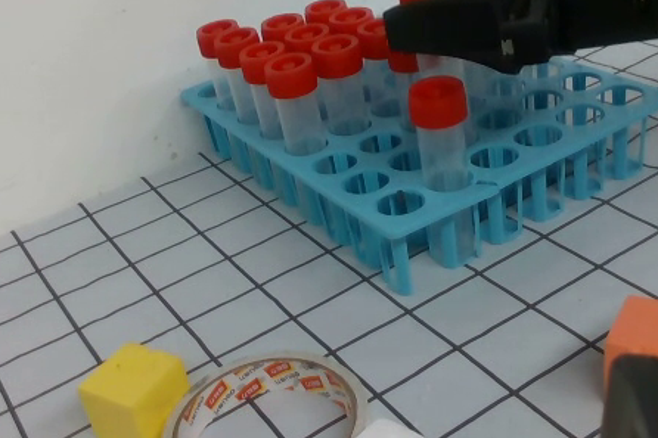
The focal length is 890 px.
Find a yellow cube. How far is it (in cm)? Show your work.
Location: (130, 395)
Endpoints: (90, 375), (169, 414)
Size in the image = √((169 − 90)² + (414 − 375)²) = 88 px
True size ≈ 4.1 cm
Distance from the camera = focal length × true size ÷ size in the image = 890 × 4.1 ÷ 88 = 41.5 cm
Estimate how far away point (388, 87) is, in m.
0.56
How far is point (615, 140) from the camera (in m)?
0.54
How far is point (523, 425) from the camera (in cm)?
38.9
